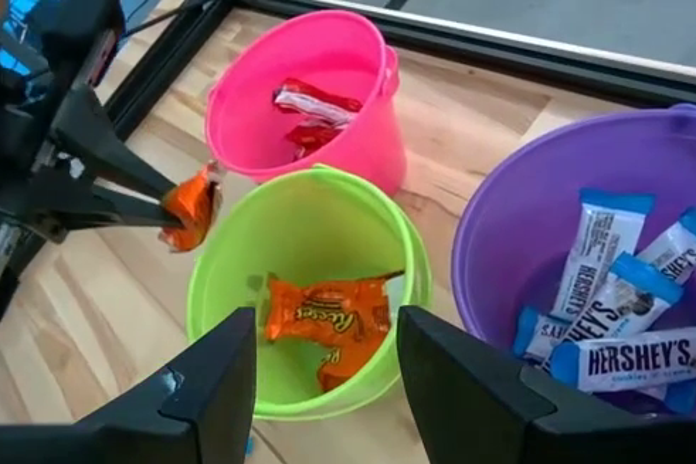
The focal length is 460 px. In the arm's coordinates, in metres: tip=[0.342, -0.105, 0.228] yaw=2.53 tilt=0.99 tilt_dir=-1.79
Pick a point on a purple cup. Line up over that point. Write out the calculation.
Purple cup: pixel (671, 153)
Spot straight below the gripper: (499, 445)
Error right in the picture ≈ 0.116 m
Error up in the picture ≈ 0.112 m
Picture right, in the arm's axes = (cos(yaw), sin(yaw)) = (cos(2.53), sin(2.53)) = (-0.819, 0.574)
Picture up, in the arm's axes = (-sin(yaw), cos(yaw)) = (-0.574, -0.819)
Move = error right · picture right + error up · picture up = 0.116 · (-0.819, 0.574) + 0.112 · (-0.574, -0.819) = (-0.159, -0.025) m
New position = tip + move = (0.342, -0.105) + (-0.159, -0.025) = (0.183, -0.130) m
Distance to move = √((-0.159)² + (-0.025)²) = 0.161 m
Already lined up (within 0.02 m)? 0.161 ≥ 0.02, so no
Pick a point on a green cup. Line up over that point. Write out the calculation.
Green cup: pixel (315, 229)
Spot straight below the gripper: (499, 445)
Error right in the picture ≈ -0.085 m
Error up in the picture ≈ 0.144 m
Picture right, in the arm's axes = (cos(yaw), sin(yaw)) = (cos(2.53), sin(2.53)) = (-0.819, 0.574)
Picture up, in the arm's axes = (-sin(yaw), cos(yaw)) = (-0.574, -0.819)
Move = error right · picture right + error up · picture up = -0.085 · (-0.819, 0.574) + 0.144 · (-0.574, -0.819) = (-0.013, -0.167) m
New position = tip + move = (0.342, -0.105) + (-0.013, -0.167) = (0.329, -0.272) m
Distance to move = √((-0.013)² + (-0.167)²) = 0.168 m
Already lined up (within 0.02 m)? 0.168 ≥ 0.02, so no
